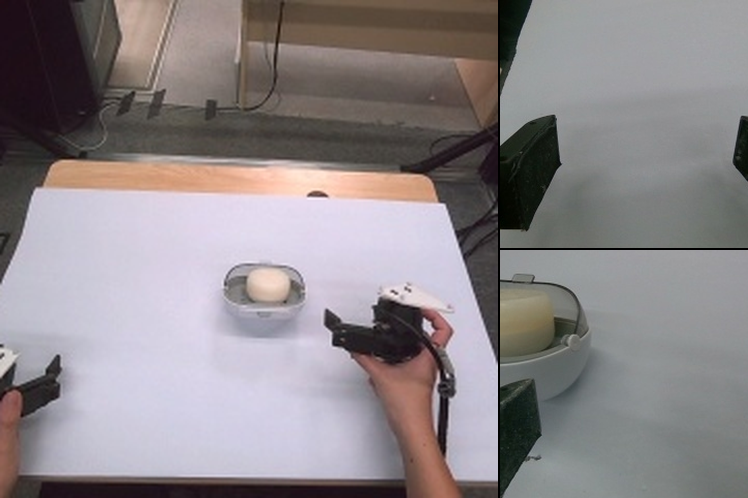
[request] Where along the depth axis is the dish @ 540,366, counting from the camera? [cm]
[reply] 13.8
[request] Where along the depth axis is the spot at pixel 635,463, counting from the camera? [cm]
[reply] 14.2
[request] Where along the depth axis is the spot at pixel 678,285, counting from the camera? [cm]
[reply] 22.9
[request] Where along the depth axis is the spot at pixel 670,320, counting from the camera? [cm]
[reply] 20.4
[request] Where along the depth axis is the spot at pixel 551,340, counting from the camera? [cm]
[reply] 16.7
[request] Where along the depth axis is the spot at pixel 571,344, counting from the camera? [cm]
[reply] 14.6
